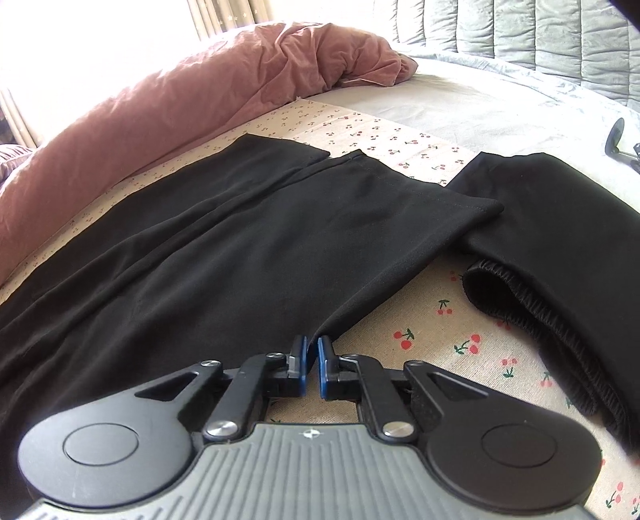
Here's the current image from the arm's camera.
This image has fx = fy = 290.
Query: What's the 3D distance the bed at pixel (440, 316) to the pink duvet at pixel (168, 100)? Measure in cm. Digits only.
Result: 58.2
Query: Would point (335, 49) be farther from the viewpoint than the black pants at pixel (224, 256)? (yes/no)
Result: Yes
Query: which one closer to camera, the bed at pixel (440, 316) or point (301, 408)?
Result: point (301, 408)
Query: How far from the camera would you say the pink duvet at pixel (168, 100) is? Measure in cm. Digits only.
Result: 46.0
Query: Work out whether point (243, 300) or point (120, 136) is the more distant one.
Result: point (120, 136)
Query: what is distance of point (423, 295) to the camera
Measure in cm. Digits only.
Result: 19.1
